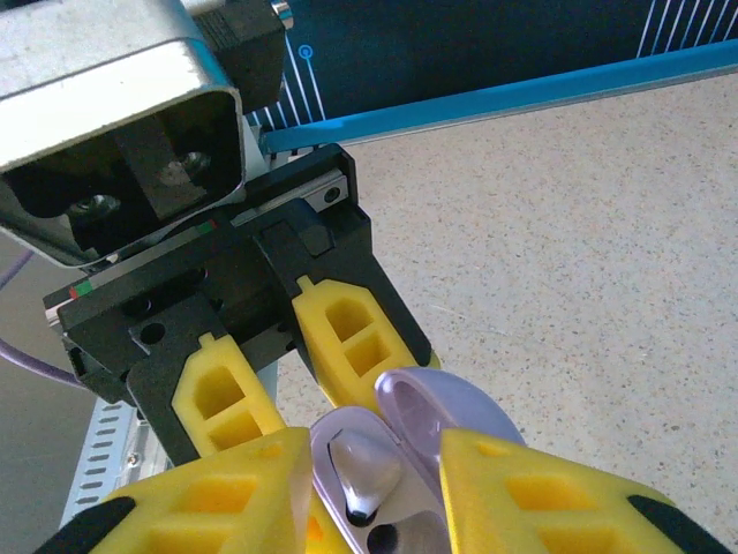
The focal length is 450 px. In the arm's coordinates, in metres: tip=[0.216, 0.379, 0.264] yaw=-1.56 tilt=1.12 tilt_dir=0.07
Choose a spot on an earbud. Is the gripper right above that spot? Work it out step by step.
Earbud: at (363, 468)
Going straight down, the gripper lands at: (379, 454)
Gap right in the picture ~ -0.003 m
Gap up in the picture ~ -0.003 m
Picture right, in the arm's axes = (cos(yaw), sin(yaw)) = (cos(-1.56), sin(-1.56)) = (0.011, -1.000)
Picture up, in the arm's axes = (-sin(yaw), cos(yaw)) = (1.000, 0.011)
Move = gap right * picture right + gap up * picture up = -0.003 * (0.011, -1.000) + (-0.003) * (1.000, 0.011) = (-0.003, 0.003) m
New position = tip + move = (0.216, 0.379) + (-0.003, 0.003) = (0.213, 0.382) m
Distance to move = sqrt((-0.003)**2 + 0.003**2) = 0.004 m
Lined up (within 0.02 m)? 0.004 < 0.02, so yes
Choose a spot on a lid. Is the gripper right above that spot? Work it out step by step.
Lid: at (444, 404)
Going straight down, the gripper lands at: (379, 454)
Gap right in the picture ~ 0.015 m
Gap up in the picture ~ 0.006 m
Picture right, in the arm's axes = (cos(yaw), sin(yaw)) = (cos(-1.56), sin(-1.56)) = (0.011, -1.000)
Picture up, in the arm's axes = (-sin(yaw), cos(yaw)) = (1.000, 0.011)
Move = gap right * picture right + gap up * picture up = 0.015 * (0.011, -1.000) + 0.006 * (1.000, 0.011) = (0.006, -0.015) m
New position = tip + move = (0.216, 0.379) + (0.006, -0.015) = (0.222, 0.364) m
Distance to move = sqrt(0.006**2 + (-0.015)**2) = 0.016 m
Lined up (within 0.02 m)? 0.016 < 0.02, so yes
